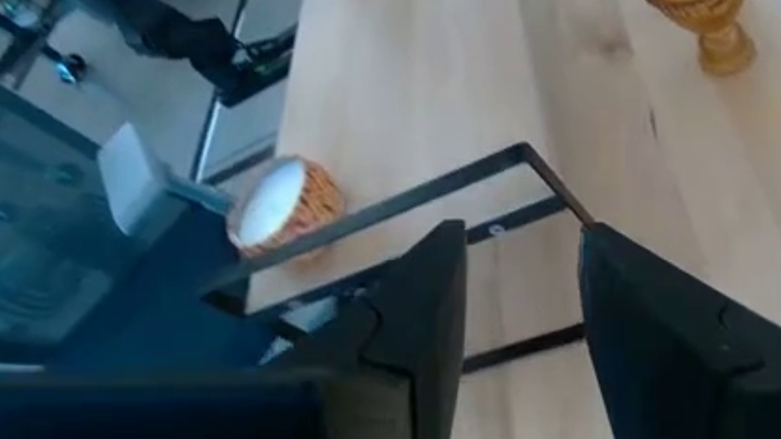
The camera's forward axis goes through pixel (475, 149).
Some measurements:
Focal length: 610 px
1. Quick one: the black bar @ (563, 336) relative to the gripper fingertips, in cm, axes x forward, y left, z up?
[28.9, -5.0, -10.7]
